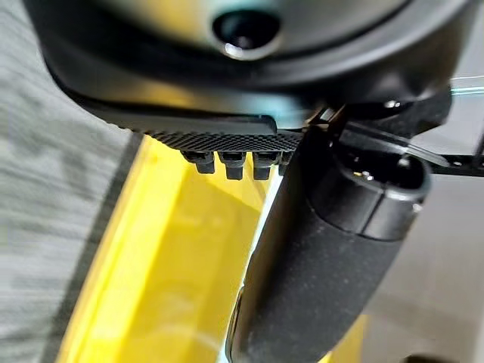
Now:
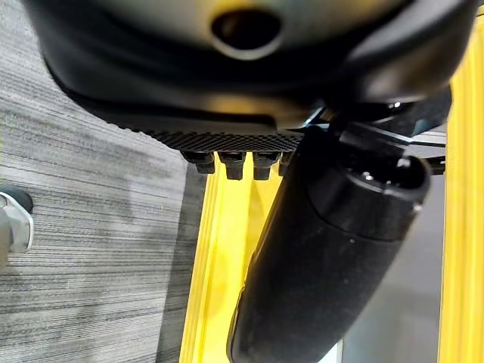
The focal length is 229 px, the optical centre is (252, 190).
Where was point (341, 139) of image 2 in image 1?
on the gripper
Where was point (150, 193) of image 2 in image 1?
hidden
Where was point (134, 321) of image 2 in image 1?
[50, 232]
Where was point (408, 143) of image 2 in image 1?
on the gripper
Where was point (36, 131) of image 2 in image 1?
out of view
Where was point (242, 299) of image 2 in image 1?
on the gripper
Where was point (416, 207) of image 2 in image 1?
on the gripper
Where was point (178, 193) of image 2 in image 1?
hidden
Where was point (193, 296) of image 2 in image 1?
[115, 208]
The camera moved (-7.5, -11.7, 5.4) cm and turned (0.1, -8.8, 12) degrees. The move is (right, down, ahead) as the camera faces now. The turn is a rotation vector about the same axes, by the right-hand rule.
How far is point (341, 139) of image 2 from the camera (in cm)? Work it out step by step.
Match in image 1: it moves with the camera, so can't triangulate
Depth by eye ≈ 6.0 cm
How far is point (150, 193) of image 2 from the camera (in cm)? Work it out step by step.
Match in image 1: hidden, so can't triangulate
Depth by eye ≈ 55.1 cm
